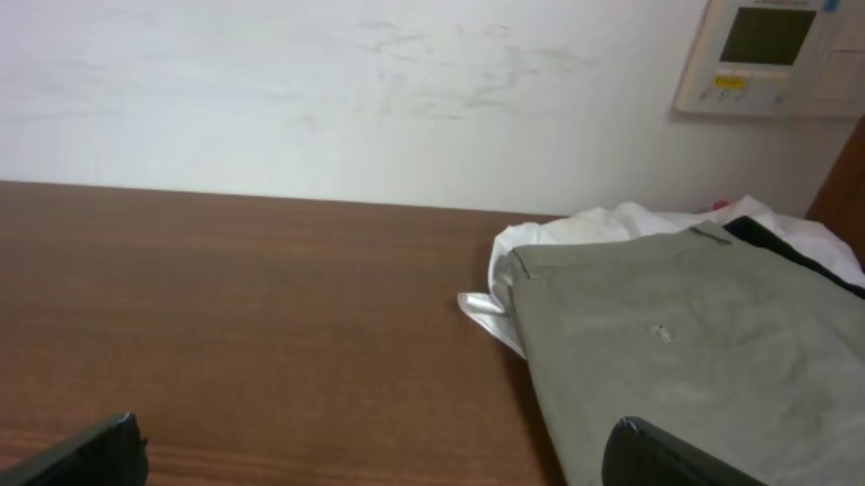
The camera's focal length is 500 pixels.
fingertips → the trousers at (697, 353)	36.3 centimetres
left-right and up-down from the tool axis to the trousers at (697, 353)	23.9 centimetres right, 14.4 centimetres down
